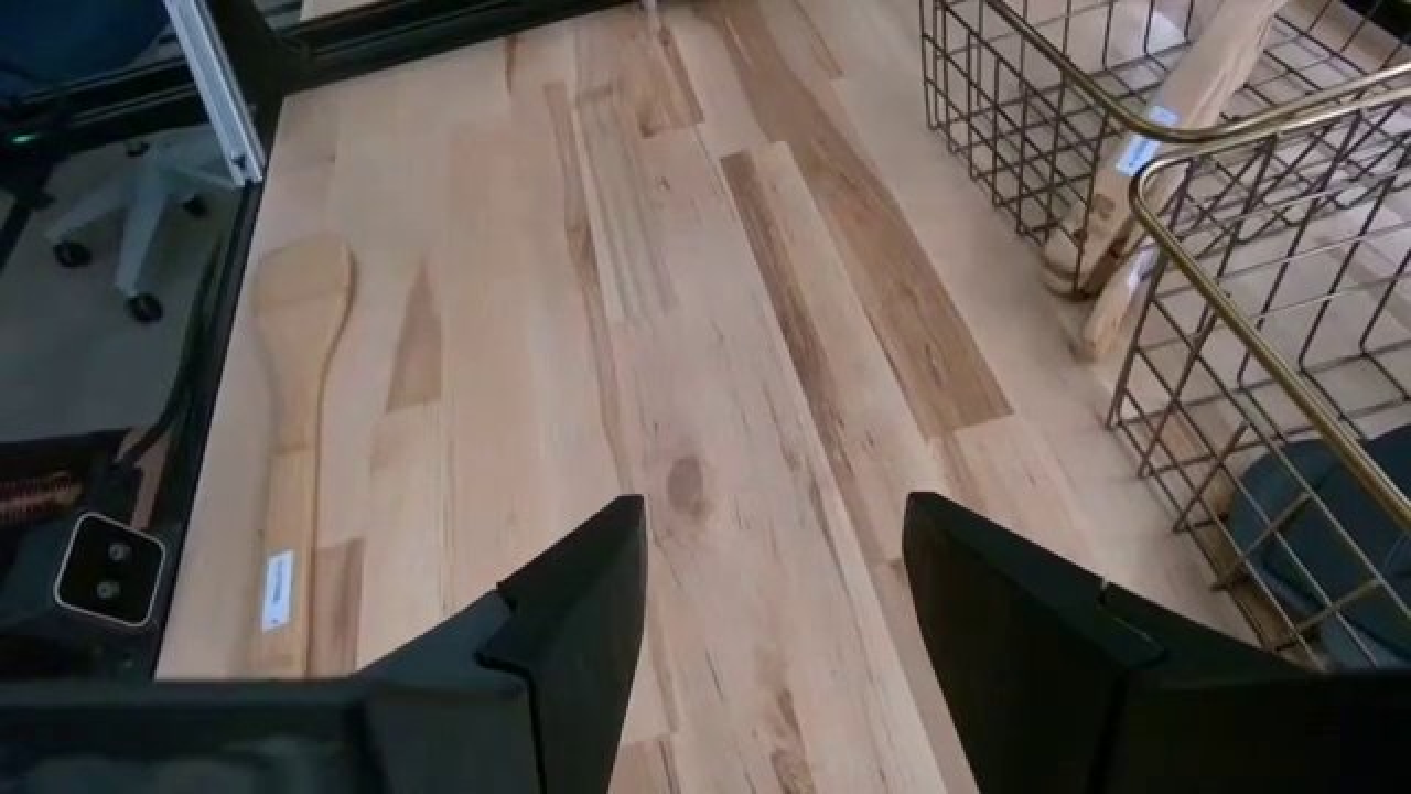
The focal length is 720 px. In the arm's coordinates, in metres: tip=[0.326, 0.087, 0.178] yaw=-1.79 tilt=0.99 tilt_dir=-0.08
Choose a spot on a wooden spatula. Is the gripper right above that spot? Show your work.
Wooden spatula: pixel (305, 272)
Where the gripper would land: (854, 739)
Offset right in the picture ≈ -0.307 m
Offset up in the picture ≈ 0.268 m
Picture right, in the arm's axes = (cos(yaw), sin(yaw)) = (cos(-1.79), sin(-1.79)) = (-0.217, -0.976)
Picture up, in the arm's axes = (-sin(yaw), cos(yaw)) = (0.976, -0.217)
Move = offset right × picture right + offset up × picture up = -0.307 × (-0.217, -0.976) + 0.268 × (0.976, -0.217) = (0.328, 0.241) m
Target = tip + move = (0.326, 0.087) + (0.328, 0.241) = (0.654, 0.328) m
Distance to move = √(0.328² + 0.241²) = 0.407 m
Lined up (within 0.02 m)? 0.407 ≥ 0.02, so no
